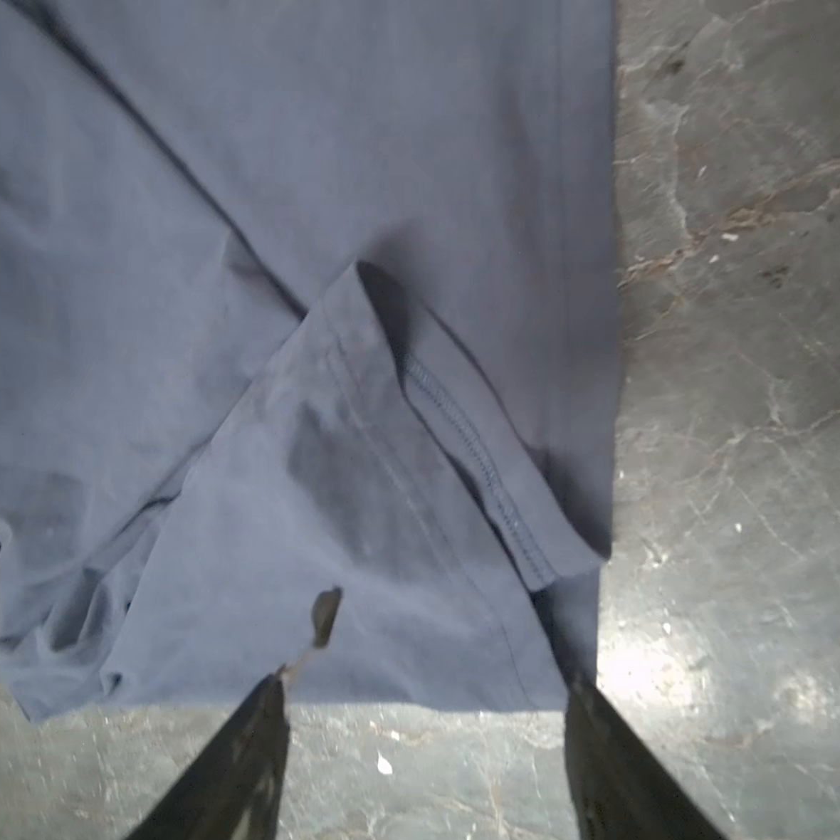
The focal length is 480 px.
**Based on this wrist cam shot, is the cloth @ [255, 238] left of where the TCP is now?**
Yes.

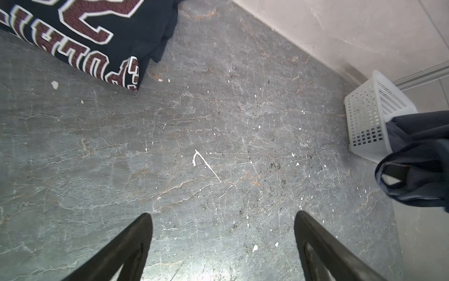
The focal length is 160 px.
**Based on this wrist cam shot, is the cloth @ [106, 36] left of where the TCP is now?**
Yes.

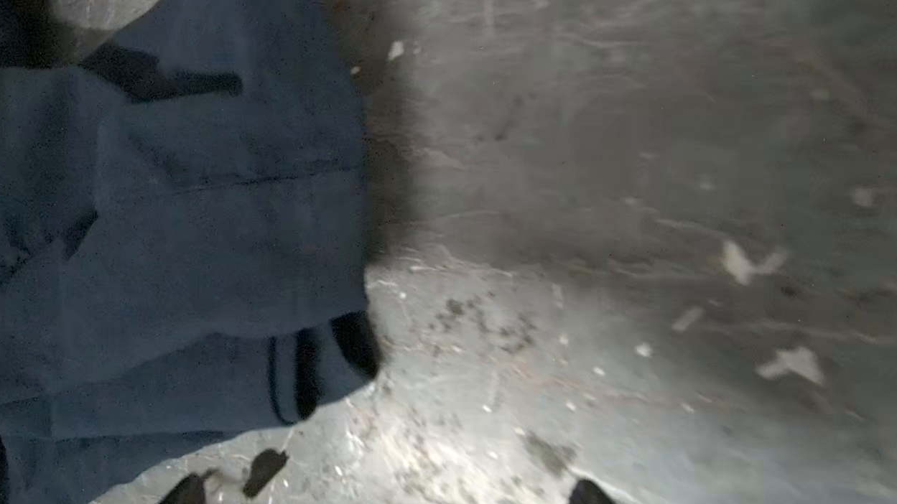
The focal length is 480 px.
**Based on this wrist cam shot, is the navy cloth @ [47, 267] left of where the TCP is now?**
Yes.

